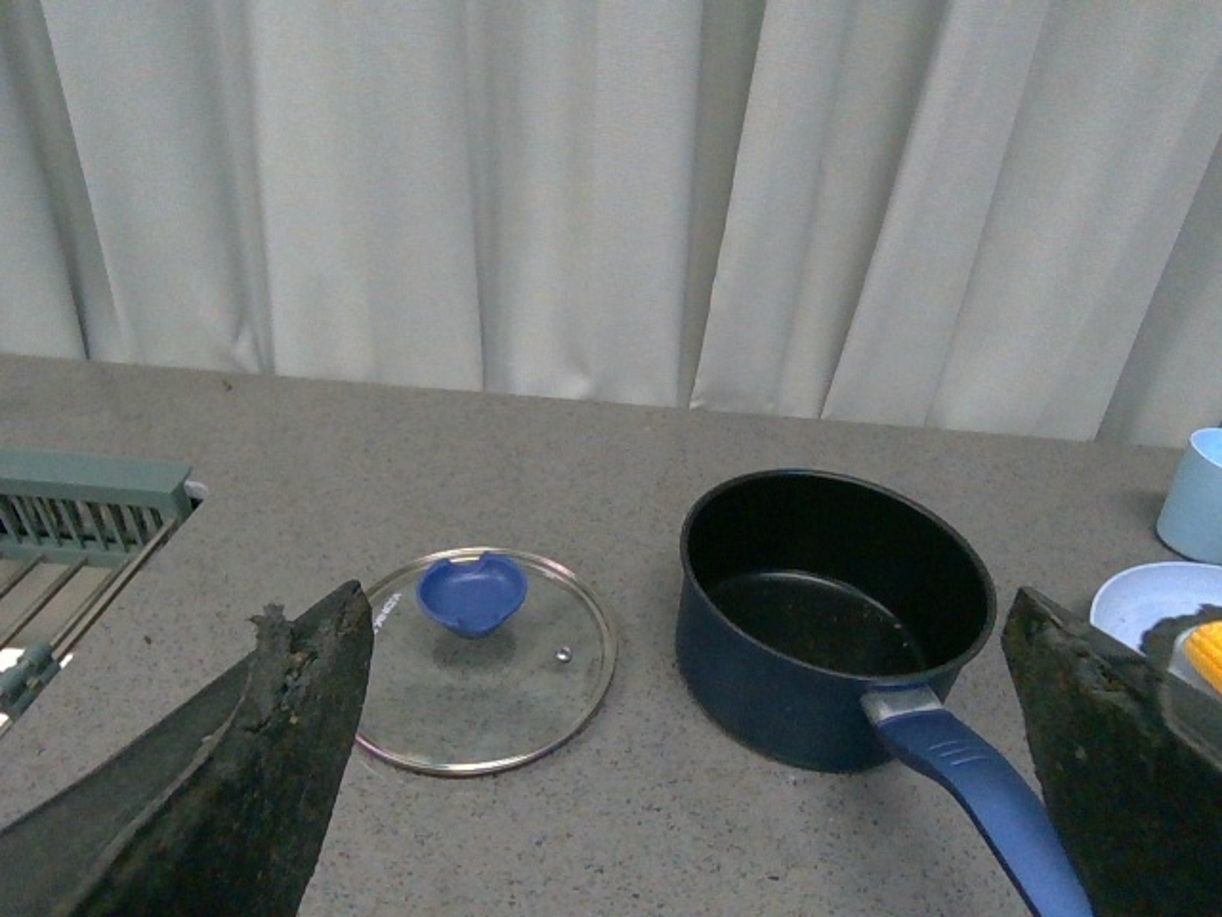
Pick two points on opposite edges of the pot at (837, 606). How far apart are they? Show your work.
Actual span ≈ 13.6 cm
Opposite edges: (855, 770), (978, 559)
Apparent span = √((978 - 855)² + (770 - 559)²) = 244 px
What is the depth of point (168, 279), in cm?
68.3
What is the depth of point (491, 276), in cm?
67.8
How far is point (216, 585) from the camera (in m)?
0.497
